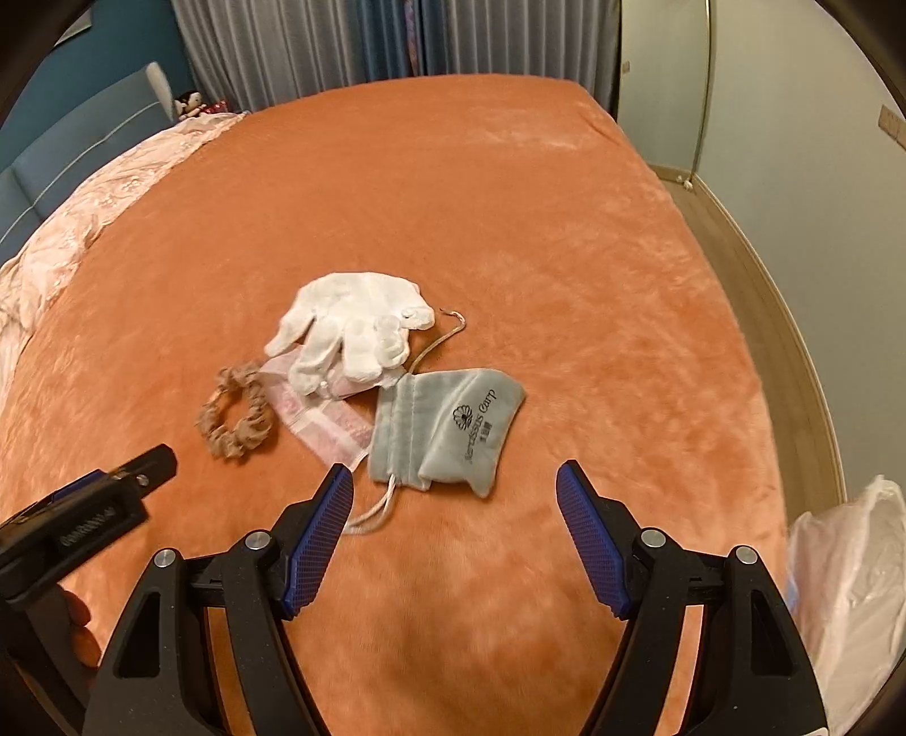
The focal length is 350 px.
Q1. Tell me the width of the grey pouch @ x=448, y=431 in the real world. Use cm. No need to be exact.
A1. 8

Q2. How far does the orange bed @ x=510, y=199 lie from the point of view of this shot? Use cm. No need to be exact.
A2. 34

